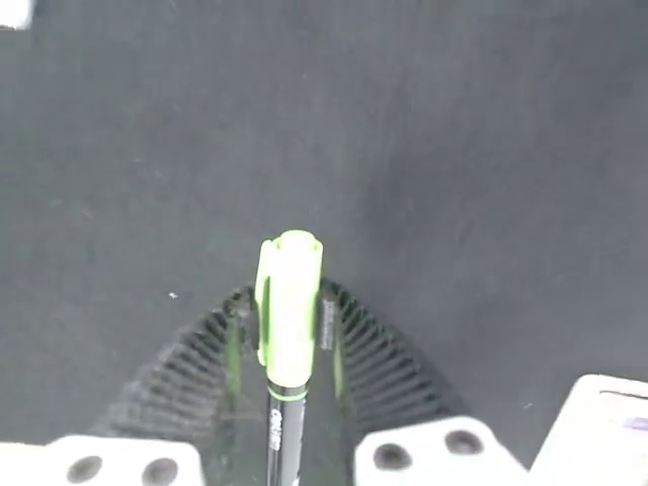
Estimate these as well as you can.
| camera range to the green cap at (289, 304) | 0.124 meters |
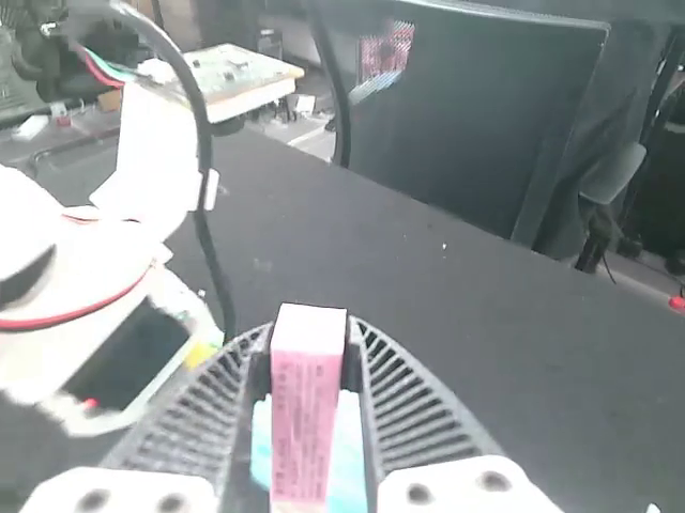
| camera range to the pink rectangular eraser at (305, 413) | 0.128 meters |
